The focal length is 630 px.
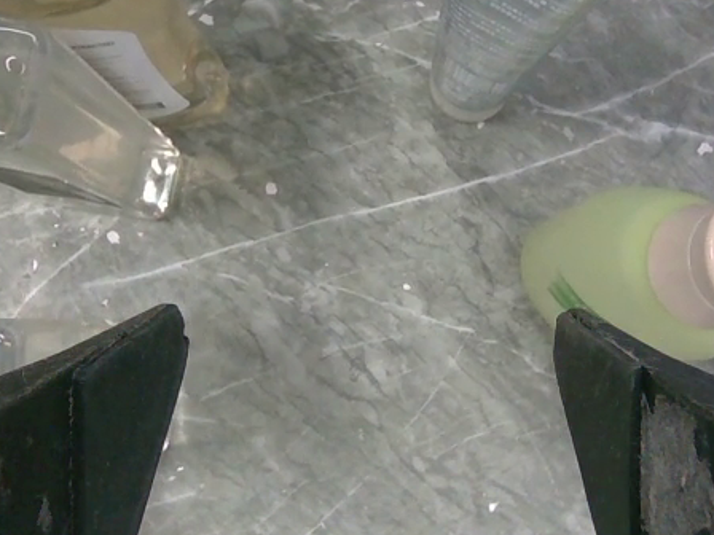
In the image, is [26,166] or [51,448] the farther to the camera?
[26,166]

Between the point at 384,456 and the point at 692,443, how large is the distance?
0.290 m

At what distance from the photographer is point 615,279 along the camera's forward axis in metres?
0.245

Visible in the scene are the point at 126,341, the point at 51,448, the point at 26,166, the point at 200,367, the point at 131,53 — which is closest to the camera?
the point at 51,448

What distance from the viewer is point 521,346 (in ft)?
1.194

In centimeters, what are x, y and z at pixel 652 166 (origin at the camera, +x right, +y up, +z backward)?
(18.2, 6.2, -37.2)

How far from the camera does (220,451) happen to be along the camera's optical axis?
360 millimetres

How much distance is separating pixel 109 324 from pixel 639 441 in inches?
12.78

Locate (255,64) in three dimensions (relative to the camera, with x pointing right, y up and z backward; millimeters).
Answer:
(-61, 123, -378)

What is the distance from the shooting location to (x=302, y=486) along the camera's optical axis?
359 mm

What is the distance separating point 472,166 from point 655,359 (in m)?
0.278

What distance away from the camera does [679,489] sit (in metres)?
0.088

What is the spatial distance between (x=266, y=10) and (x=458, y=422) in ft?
0.893

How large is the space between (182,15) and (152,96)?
0.050m

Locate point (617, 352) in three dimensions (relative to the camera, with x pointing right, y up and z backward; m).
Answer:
(0.047, -0.015, -0.111)

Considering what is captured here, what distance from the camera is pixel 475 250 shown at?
0.368m

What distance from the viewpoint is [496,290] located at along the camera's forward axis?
366 millimetres

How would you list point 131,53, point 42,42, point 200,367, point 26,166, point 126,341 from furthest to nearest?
point 200,367 → point 131,53 → point 26,166 → point 42,42 → point 126,341

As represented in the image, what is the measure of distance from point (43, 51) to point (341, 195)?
0.613 ft

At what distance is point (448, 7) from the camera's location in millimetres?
274

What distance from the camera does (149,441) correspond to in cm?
12.9

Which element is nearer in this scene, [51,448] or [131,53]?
[51,448]
